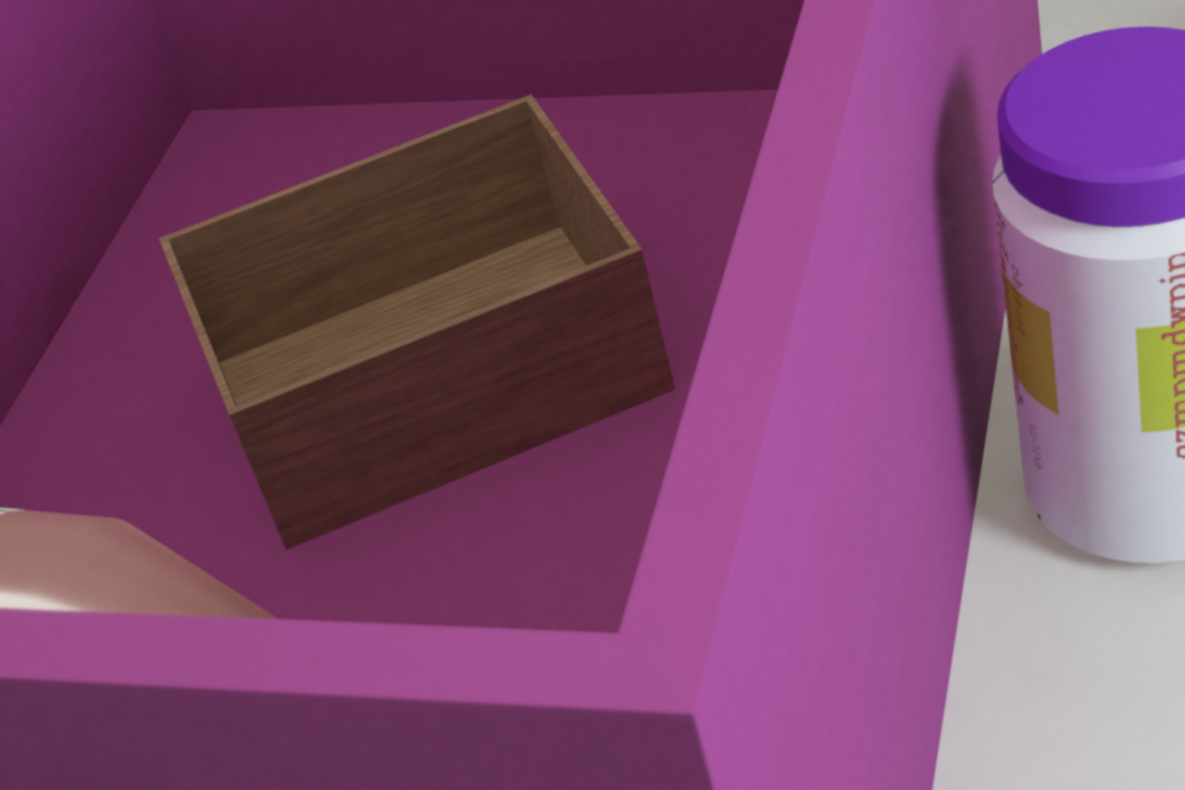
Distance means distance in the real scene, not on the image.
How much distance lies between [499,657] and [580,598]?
24.1cm

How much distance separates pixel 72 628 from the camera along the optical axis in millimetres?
332

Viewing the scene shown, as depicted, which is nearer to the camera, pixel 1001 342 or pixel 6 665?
pixel 6 665

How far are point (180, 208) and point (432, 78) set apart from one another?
0.303 ft

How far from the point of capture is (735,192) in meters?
0.662

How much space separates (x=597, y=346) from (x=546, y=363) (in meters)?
0.014

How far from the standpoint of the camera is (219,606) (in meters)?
0.400

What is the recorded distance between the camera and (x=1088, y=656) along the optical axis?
0.508 meters

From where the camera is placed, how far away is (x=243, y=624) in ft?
1.067

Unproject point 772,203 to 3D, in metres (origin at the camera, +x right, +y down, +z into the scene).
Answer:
(0.030, -0.032, 0.375)

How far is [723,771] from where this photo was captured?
1.020ft

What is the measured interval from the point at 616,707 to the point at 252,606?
0.414ft

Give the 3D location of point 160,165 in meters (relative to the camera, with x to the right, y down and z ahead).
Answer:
(-0.144, -0.077, 0.739)

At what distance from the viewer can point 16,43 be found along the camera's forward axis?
657 millimetres

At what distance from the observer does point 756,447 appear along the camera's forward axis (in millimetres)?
331

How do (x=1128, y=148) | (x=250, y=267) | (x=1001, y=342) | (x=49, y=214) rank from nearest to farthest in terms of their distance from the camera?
(x=1128, y=148), (x=1001, y=342), (x=250, y=267), (x=49, y=214)

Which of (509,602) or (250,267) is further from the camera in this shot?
(250,267)

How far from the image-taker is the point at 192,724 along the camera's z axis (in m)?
0.324

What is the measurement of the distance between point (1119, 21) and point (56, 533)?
0.416 m

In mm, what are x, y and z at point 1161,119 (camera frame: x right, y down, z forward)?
(117, -57, 458)

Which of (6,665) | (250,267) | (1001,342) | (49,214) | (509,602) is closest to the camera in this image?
(6,665)

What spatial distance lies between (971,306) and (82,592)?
24.2 centimetres
